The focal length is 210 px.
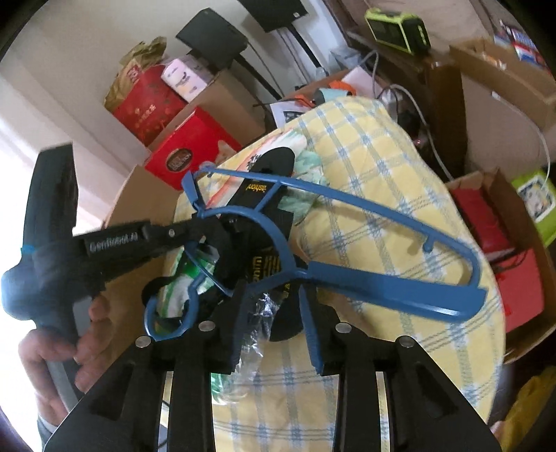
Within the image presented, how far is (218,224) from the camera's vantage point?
0.588 ft

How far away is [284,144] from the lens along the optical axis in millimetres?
252

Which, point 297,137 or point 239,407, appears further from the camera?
point 297,137

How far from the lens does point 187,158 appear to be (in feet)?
2.094

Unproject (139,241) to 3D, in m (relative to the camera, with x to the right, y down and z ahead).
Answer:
(-0.080, 0.006, 0.111)

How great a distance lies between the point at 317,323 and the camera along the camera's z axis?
0.082m

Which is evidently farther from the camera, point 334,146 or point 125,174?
point 125,174

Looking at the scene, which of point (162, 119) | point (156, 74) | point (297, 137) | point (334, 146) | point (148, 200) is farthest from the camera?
point (162, 119)

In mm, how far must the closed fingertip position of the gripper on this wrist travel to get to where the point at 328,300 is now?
42

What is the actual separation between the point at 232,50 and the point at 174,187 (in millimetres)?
539

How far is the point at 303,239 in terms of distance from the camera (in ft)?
0.600

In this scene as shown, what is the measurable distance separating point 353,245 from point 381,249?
0.022 m

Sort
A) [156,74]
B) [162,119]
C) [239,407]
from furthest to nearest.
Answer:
1. [162,119]
2. [156,74]
3. [239,407]

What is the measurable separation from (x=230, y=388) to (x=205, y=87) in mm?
756

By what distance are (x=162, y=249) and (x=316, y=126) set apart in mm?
226

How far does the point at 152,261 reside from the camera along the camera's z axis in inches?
11.82

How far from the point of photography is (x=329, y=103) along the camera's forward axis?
25.8cm

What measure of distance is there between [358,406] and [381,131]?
0.224 meters

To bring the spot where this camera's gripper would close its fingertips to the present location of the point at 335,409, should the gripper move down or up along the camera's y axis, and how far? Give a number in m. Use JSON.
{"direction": "down", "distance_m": 0.081}

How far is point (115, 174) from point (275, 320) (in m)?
0.659

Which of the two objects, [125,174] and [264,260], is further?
[125,174]

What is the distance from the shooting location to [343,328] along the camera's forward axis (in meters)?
0.076

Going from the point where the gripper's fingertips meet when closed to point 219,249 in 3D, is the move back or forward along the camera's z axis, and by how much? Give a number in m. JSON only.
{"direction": "forward", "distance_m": 0.046}

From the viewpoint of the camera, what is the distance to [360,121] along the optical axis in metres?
0.205

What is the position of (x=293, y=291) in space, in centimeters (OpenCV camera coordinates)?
(1.5, 4.2, 14.3)

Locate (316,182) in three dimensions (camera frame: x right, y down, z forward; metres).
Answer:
(0.040, -0.044, 0.189)

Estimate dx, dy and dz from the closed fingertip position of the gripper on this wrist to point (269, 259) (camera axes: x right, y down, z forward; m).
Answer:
(-0.004, -0.014, 0.039)
